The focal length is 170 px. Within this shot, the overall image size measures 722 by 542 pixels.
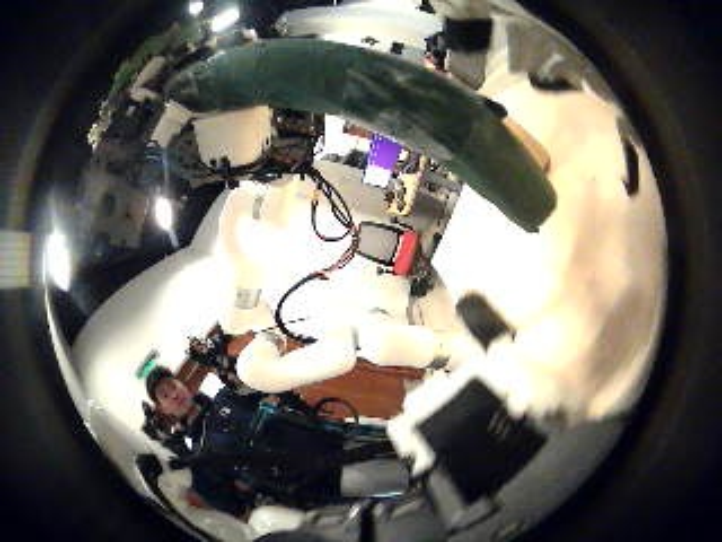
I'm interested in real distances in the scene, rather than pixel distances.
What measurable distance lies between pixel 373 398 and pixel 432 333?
167.3 centimetres

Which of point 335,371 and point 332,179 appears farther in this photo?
point 332,179

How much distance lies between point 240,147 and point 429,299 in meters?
2.183

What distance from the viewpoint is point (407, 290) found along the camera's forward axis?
7.855 ft

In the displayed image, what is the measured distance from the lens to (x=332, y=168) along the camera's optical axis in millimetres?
2135

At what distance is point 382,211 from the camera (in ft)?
7.913

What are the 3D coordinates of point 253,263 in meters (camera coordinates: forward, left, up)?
(0.317, 0.210, 0.009)

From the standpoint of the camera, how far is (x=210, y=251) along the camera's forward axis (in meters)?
1.848

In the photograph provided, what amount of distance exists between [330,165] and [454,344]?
8.012 ft

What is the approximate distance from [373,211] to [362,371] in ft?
6.915

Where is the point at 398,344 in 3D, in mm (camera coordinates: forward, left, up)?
(318, -83, -153)

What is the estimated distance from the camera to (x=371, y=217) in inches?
97.79

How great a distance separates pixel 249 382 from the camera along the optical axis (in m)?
0.300

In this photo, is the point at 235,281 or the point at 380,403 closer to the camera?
the point at 235,281

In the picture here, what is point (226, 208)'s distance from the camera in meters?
0.279

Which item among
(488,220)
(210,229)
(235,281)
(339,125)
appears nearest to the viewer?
(235,281)

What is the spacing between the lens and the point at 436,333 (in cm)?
36.2

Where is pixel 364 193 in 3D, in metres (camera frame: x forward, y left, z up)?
(2.295, -0.111, 1.047)

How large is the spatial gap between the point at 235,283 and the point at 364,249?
5.953 feet

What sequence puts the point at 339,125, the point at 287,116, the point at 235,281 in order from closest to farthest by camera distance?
the point at 287,116 → the point at 235,281 → the point at 339,125

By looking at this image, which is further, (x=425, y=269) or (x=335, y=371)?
(x=425, y=269)

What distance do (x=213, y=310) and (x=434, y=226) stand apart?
2883 millimetres

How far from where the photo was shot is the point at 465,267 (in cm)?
47.4
